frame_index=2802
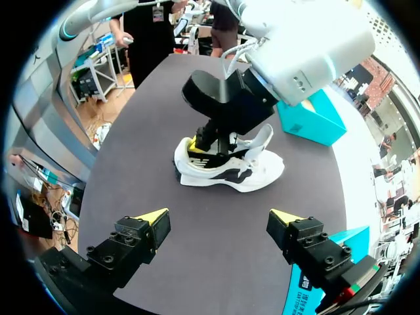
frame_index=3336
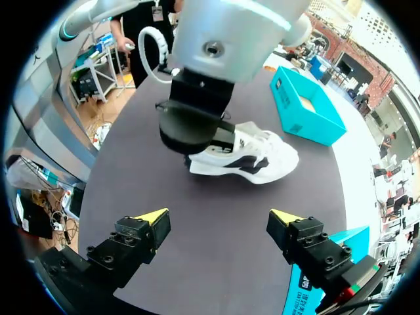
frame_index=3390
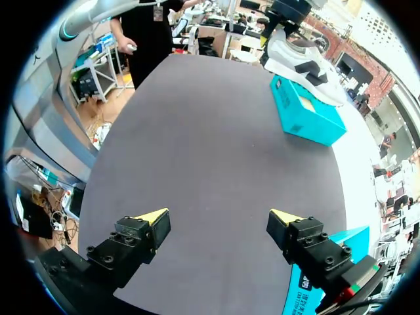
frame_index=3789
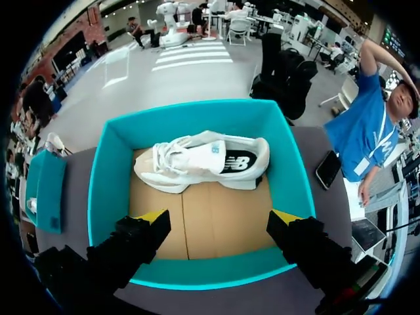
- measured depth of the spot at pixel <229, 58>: 2076 millimetres
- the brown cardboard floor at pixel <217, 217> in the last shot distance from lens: 286 millimetres
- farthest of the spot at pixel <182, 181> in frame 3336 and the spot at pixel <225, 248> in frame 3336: The spot at pixel <182, 181> in frame 3336
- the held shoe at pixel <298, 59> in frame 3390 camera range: 219 millimetres
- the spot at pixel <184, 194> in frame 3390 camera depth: 330 millimetres
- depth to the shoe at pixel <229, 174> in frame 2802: 296 millimetres
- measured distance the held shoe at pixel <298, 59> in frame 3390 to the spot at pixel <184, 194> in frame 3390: 436 millimetres
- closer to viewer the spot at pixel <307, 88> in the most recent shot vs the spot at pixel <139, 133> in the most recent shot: The spot at pixel <139, 133> in the most recent shot
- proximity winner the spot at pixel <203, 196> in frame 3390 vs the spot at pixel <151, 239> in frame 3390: The spot at pixel <151, 239> in frame 3390
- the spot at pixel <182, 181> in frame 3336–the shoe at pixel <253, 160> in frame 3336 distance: 184 millimetres
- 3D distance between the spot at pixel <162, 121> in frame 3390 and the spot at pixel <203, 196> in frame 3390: 280 millimetres
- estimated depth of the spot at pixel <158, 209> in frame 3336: 300 millimetres
